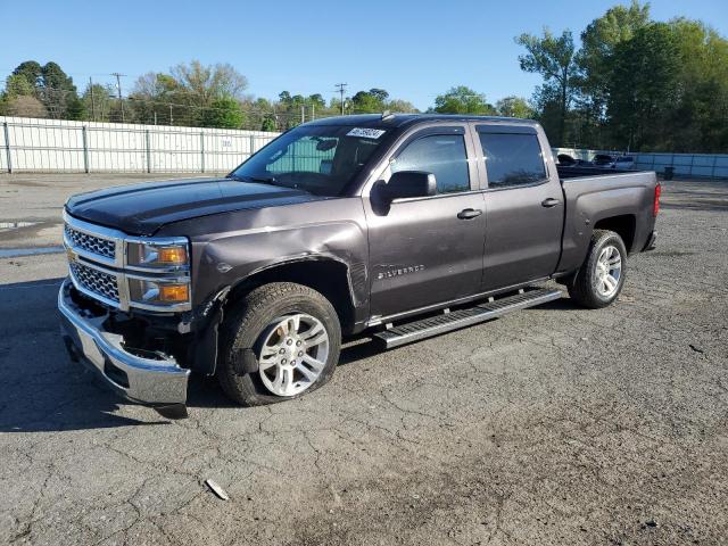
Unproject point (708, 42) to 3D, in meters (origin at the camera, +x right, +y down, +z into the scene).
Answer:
(41.06, -27.49, 71.19)

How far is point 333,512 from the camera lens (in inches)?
112

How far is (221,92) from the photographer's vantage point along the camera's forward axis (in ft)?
219

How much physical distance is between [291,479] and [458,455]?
3.14 ft

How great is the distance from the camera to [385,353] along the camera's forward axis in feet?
16.4

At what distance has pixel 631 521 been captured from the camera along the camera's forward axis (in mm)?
2822

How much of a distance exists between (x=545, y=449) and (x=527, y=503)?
588 millimetres

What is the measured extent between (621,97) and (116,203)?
75.2 meters

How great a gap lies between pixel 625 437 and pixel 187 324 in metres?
2.72

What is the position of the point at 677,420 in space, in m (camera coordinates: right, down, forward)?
(2.04, 0.96, 3.89)

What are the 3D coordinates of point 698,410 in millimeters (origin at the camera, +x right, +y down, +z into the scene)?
(2272, 930, 4047)

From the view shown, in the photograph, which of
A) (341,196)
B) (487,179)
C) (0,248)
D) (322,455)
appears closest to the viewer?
(322,455)

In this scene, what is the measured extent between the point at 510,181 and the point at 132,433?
360 cm

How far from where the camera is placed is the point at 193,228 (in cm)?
341

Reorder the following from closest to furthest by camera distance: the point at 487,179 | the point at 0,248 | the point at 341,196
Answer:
the point at 341,196 → the point at 487,179 → the point at 0,248

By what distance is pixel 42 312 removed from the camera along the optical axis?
577 centimetres

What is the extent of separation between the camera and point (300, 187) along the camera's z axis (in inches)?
174

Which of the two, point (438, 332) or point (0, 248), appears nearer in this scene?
point (438, 332)

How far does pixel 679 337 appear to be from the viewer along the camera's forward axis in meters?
5.57

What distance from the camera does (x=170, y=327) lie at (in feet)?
11.5

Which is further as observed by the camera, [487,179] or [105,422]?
[487,179]

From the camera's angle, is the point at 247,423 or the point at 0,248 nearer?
the point at 247,423

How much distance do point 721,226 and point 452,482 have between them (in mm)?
13755
